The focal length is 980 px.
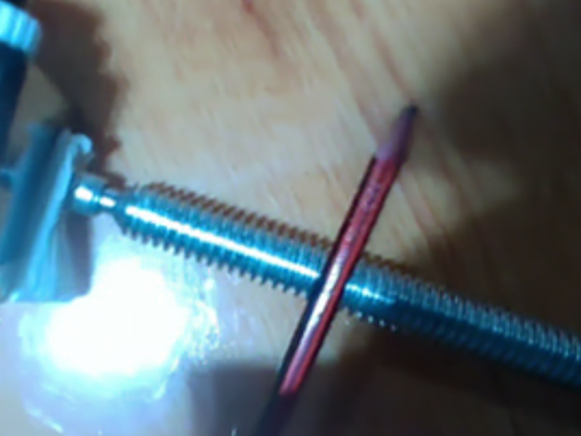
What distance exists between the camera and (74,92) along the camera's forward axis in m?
0.275

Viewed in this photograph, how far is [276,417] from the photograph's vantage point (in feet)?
0.847

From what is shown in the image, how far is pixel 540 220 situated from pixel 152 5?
0.122 m

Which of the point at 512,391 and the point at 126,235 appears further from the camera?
the point at 512,391

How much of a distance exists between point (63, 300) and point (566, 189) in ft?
0.457

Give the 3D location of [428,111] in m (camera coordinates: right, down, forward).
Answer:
(0.037, -0.029, 0.279)

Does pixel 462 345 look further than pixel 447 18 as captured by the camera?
No

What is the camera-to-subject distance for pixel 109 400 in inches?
10.74

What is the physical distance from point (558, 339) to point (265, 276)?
7.4 cm

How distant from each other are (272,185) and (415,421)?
7.6cm

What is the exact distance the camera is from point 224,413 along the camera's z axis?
10.80 inches

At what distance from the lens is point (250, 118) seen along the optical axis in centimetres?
27.6

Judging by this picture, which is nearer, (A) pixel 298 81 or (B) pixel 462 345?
(B) pixel 462 345

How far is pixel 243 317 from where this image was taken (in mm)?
275

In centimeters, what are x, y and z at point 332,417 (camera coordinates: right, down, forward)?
(1.2, 5.6, 27.5)

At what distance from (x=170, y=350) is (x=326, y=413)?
47mm

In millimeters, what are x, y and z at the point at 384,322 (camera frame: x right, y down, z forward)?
(24, 27, 257)

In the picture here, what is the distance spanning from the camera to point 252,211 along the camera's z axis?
275mm

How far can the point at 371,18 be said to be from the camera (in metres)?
0.279

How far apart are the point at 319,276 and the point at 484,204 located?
2.22 inches

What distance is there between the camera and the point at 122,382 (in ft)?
0.896
